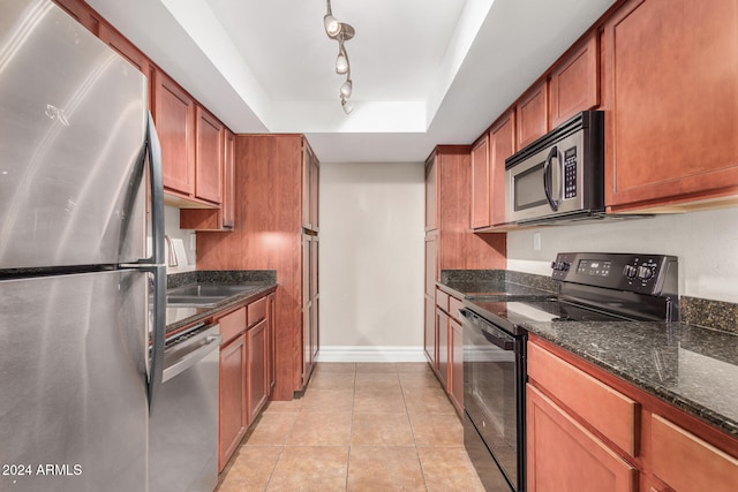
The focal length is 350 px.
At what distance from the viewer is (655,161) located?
1.13 metres

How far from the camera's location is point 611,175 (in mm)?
1335

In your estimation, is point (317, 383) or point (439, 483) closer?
point (439, 483)

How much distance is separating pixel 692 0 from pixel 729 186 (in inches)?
21.9

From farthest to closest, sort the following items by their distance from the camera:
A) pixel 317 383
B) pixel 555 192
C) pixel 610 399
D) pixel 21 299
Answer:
1. pixel 317 383
2. pixel 555 192
3. pixel 610 399
4. pixel 21 299

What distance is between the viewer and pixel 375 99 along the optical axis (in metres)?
2.76

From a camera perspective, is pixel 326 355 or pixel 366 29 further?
pixel 326 355

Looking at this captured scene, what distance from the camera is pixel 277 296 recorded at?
9.21 ft

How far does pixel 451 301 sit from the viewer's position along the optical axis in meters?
2.59

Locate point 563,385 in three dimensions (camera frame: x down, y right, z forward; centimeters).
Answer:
(45, 63, 113)

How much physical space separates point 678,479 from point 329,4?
6.16ft

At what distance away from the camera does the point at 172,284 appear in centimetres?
247

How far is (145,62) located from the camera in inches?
64.6

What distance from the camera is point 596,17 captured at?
1.37 meters

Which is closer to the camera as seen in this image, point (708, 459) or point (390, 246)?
point (708, 459)

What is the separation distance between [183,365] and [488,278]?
2.45 metres

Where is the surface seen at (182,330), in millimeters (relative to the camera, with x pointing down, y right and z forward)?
(358, -791, 1475)

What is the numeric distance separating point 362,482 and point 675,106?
209cm

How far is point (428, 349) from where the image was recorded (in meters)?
3.47

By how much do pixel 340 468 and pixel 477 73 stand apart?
2277mm

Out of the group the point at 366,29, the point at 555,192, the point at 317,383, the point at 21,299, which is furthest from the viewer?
the point at 317,383

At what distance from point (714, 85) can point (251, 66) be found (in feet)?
7.55

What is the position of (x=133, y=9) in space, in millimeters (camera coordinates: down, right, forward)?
(-900, -897, 1321)
